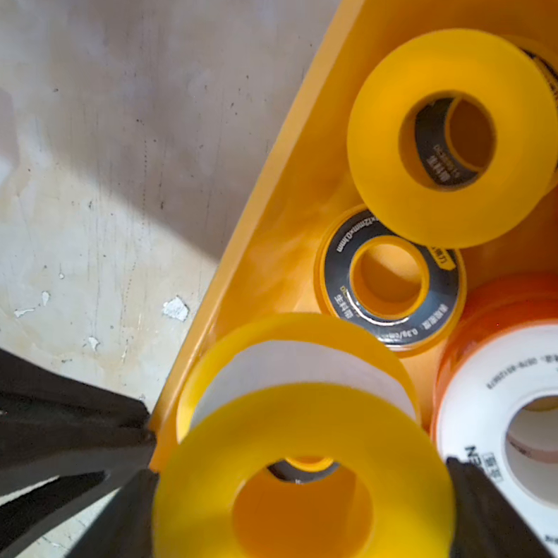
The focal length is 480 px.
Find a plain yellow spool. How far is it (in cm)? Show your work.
Location: (462, 63)
Endpoints: (379, 63), (528, 213)
Span in the image = sqrt((528 - 379)^2 + (213 - 63)^2) = 211 px
Real span: about 5.9 cm
Depth = focal length * real span / span in the image = 480 * 5.9 / 211 = 13.4 cm
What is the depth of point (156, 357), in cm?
23.5
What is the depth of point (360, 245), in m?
0.178
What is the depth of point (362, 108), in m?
0.144
